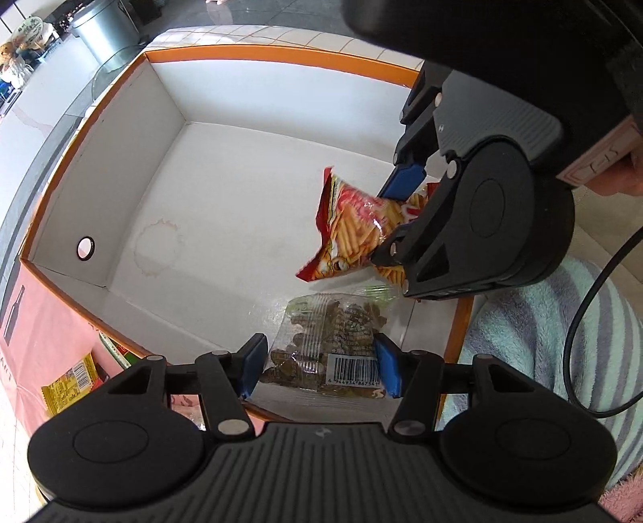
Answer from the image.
**Question:** Depth to the point at column 88, row 373, please.
**Answer:** In this image, the depth of the point at column 88, row 373 is roughly 7.9 inches.

**Question:** Depth to the point at column 365, row 147, please.
**Answer:** In this image, the depth of the point at column 365, row 147 is roughly 9.5 inches.

**Question:** Depth to the point at column 345, row 73, please.
**Answer:** In this image, the depth of the point at column 345, row 73 is roughly 7.3 inches.

**Question:** Depth to the point at column 370, row 446, please.
**Answer:** In this image, the depth of the point at column 370, row 446 is roughly 2.1 inches.

**Question:** Depth to the point at column 199, row 283, please.
**Answer:** In this image, the depth of the point at column 199, row 283 is roughly 8.9 inches.

**Question:** Depth to the point at column 178, row 266, please.
**Answer:** In this image, the depth of the point at column 178, row 266 is roughly 9.0 inches.

